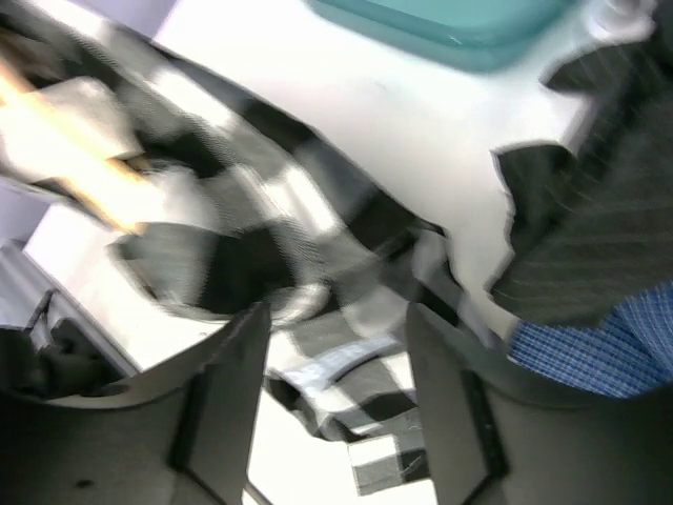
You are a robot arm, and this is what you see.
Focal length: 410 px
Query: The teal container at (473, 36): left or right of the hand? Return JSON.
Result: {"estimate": "right"}
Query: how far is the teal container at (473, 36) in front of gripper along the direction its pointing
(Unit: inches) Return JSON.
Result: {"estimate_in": 11.3}
